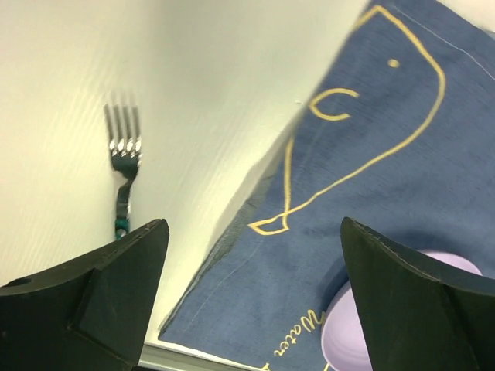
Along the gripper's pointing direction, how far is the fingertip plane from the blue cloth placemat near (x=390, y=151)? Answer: 11.9 centimetres.
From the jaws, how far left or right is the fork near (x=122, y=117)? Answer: Left 10.2 centimetres.
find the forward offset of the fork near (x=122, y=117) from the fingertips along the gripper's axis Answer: 10.8 centimetres.
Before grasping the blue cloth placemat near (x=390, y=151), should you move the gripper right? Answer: Yes.
